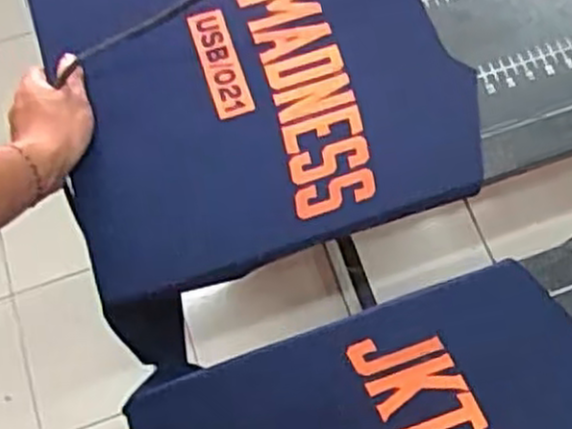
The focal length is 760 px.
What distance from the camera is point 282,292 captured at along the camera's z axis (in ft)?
5.145

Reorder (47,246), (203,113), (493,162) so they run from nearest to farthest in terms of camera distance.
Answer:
(493,162) → (203,113) → (47,246)

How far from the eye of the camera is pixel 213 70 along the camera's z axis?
745 millimetres

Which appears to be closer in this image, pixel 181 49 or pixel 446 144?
pixel 446 144

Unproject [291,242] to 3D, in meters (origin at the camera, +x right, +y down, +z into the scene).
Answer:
(0.007, 0.025, 0.662)

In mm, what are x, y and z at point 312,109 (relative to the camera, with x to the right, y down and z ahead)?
(27, -97, 713)

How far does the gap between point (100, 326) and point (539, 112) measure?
1.253 m

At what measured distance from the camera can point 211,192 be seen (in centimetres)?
69.6

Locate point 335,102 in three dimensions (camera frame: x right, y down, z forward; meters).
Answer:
(0.047, -0.103, 0.710)

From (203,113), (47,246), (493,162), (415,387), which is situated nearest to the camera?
(415,387)

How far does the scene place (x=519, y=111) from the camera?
0.683 m

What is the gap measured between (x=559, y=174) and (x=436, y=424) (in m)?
1.096

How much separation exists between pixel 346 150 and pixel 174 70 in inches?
7.59

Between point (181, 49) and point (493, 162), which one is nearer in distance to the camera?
point (493, 162)

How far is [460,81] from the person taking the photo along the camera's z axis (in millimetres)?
697

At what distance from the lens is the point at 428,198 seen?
66.0 centimetres

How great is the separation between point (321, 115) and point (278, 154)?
0.054 metres

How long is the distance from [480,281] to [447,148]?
0.130m

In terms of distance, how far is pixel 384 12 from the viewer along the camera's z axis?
2.437ft

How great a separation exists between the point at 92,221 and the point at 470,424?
36.8 centimetres

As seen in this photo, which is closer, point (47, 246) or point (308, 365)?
point (308, 365)

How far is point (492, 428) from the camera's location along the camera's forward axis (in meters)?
0.569

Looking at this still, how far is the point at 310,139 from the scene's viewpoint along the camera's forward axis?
69.6 cm
